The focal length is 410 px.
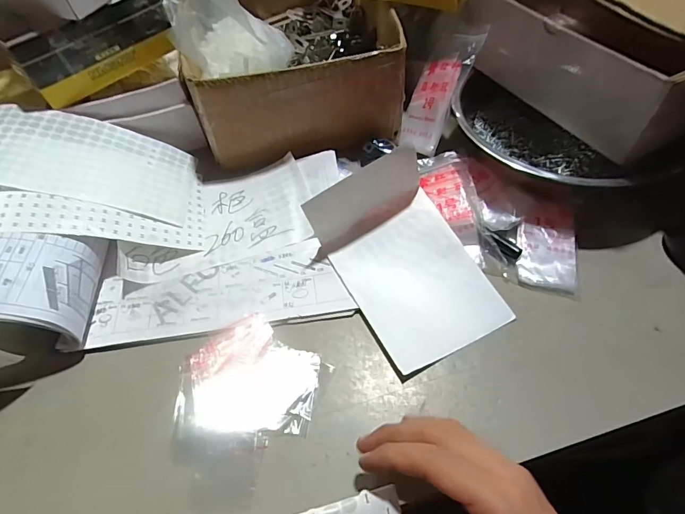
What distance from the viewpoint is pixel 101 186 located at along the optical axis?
1.409 feet

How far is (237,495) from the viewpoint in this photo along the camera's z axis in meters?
0.308

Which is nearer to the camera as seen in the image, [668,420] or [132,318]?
[132,318]

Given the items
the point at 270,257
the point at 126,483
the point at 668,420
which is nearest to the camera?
the point at 126,483

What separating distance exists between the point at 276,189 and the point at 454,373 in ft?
0.944

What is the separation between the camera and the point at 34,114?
0.453 m

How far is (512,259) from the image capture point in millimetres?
418

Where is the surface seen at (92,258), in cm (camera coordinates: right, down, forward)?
(-24.3, 0.1, 39.9)

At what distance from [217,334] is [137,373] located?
7.4 cm

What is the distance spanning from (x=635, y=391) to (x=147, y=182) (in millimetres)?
519

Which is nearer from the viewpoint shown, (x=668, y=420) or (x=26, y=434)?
(x=26, y=434)

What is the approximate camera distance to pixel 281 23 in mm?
664

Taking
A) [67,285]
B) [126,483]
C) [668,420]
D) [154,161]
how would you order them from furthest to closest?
[668,420]
[154,161]
[67,285]
[126,483]

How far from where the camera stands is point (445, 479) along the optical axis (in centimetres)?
23.9

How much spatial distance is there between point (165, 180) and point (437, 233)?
1.035 ft

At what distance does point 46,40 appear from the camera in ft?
1.397

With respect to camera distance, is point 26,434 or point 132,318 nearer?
point 26,434

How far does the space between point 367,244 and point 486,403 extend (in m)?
0.188

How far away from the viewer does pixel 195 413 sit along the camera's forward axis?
337mm

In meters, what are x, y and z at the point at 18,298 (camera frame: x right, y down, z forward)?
(-0.270, 0.035, 0.340)

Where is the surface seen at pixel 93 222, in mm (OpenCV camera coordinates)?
(-246, -34, 404)

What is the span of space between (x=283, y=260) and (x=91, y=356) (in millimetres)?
200

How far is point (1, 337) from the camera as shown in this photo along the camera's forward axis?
0.378m
